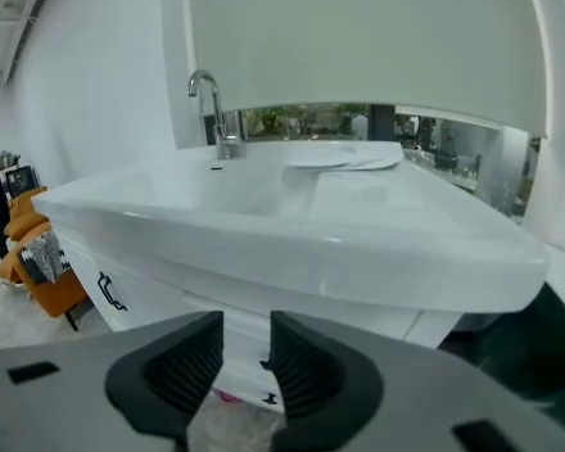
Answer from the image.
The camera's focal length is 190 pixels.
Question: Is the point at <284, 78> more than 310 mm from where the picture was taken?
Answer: Yes.

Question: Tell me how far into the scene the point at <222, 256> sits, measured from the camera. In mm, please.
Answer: Its depth is about 138 mm.

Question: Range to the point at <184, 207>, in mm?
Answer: 549 mm, roughly.

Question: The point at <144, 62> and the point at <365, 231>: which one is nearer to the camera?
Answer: It's the point at <365, 231>.

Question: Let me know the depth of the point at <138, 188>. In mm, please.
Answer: Maybe 522 mm.

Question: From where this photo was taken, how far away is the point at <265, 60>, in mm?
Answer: Around 576 mm.

